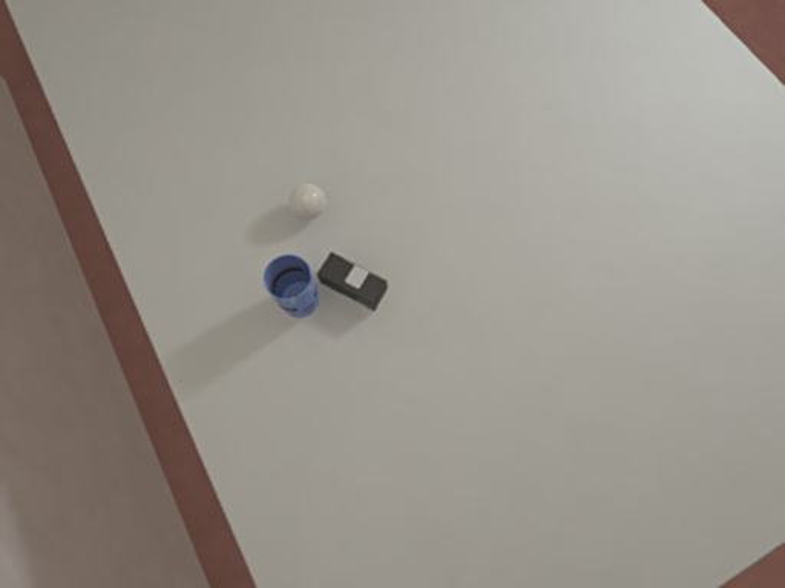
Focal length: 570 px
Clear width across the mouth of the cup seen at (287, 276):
5 cm
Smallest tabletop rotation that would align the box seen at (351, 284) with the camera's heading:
57 degrees
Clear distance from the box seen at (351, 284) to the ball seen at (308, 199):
5 cm
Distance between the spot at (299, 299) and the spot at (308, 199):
13 cm
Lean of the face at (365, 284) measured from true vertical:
90 degrees
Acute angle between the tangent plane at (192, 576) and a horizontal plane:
90 degrees
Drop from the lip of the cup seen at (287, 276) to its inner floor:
7 cm
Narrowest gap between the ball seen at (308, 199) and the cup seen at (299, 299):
7 cm
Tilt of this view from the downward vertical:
19 degrees
